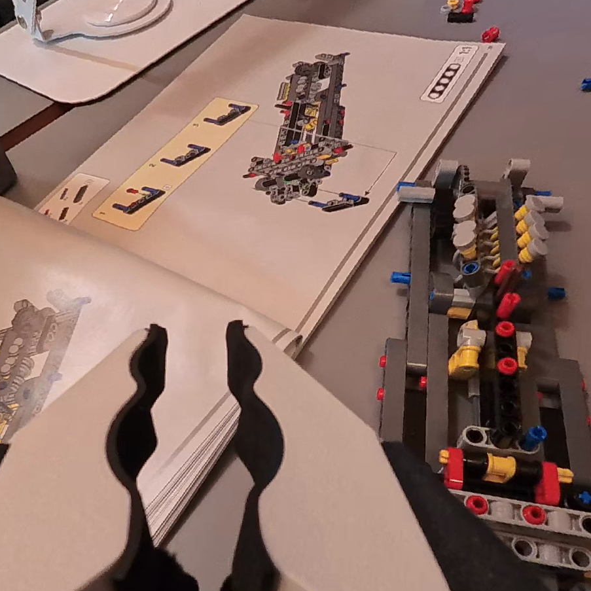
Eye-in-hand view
[request] Is it the case that the surface at [298, 128] is closer to the camera than the surface at [436, 414]?
[reply] no
[request] How far is the surface at [298, 128] located from the surface at [509, 482]? Report lengths in centimetres. Use a full sentence.
[reply] The straight-line distance between the surface at [298, 128] and the surface at [509, 482] is 24.6 cm.
[request] Give me the range from the camera to the surface at [547, 97]. Report lengths in centimetres. Use a full sentence.
[reply] The z-distance from the camera to the surface at [547, 97] is 36.1 cm.
